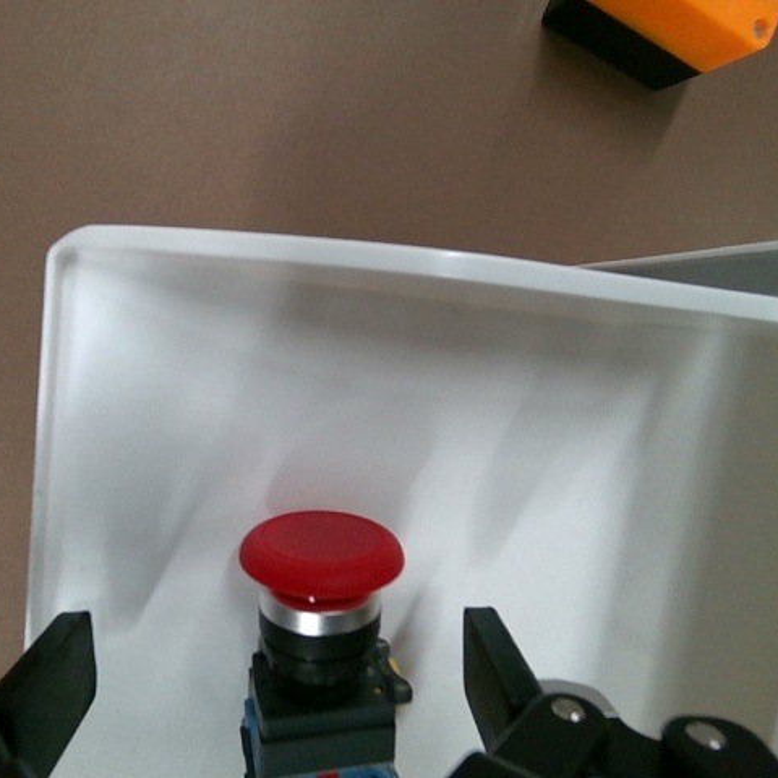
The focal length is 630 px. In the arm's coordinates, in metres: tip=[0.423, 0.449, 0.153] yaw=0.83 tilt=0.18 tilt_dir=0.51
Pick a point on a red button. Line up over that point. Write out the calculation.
Red button: at (321, 559)
Spot straight below the gripper: (278, 619)
Offset right in the picture ≈ 0.009 m
Offset up in the picture ≈ 0.023 m
Picture right, in the arm's axes = (cos(yaw), sin(yaw)) = (cos(0.83), sin(0.83)) = (0.675, 0.738)
Picture up, in the arm's axes = (-sin(yaw), cos(yaw)) = (-0.738, 0.675)
Move = offset right × picture right + offset up × picture up = 0.009 × (0.675, 0.738) + 0.023 × (-0.738, 0.675) = (-0.011, 0.022) m
Target = tip + move = (0.423, 0.449) + (-0.011, 0.022) = (0.412, 0.471) m
Distance to move = √((-0.011)² + 0.022²) = 0.025 m
Already lined up (within 0.02 m)? 0.025 ≥ 0.02, so no
